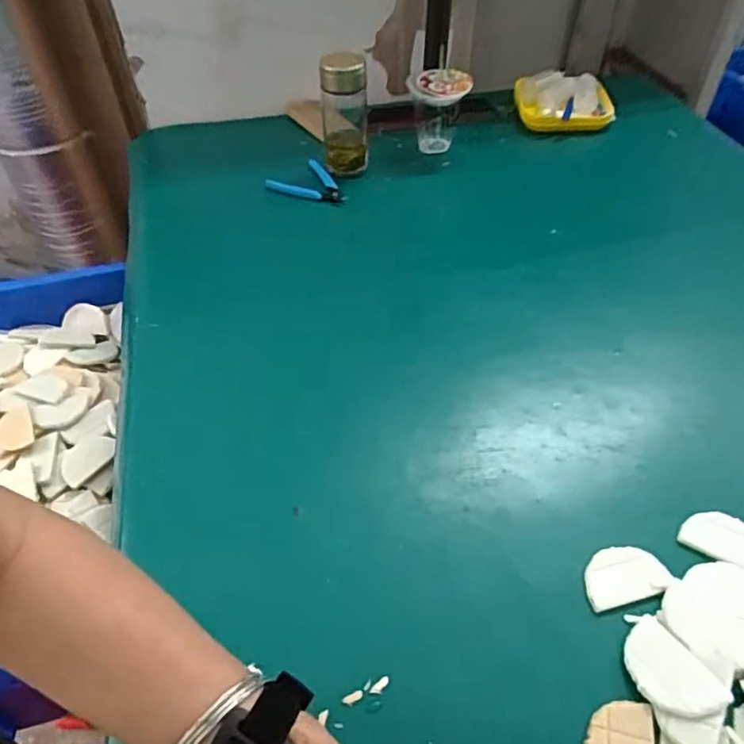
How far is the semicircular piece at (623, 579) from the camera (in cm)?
46.1
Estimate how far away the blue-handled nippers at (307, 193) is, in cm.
87.2
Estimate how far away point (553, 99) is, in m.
0.97
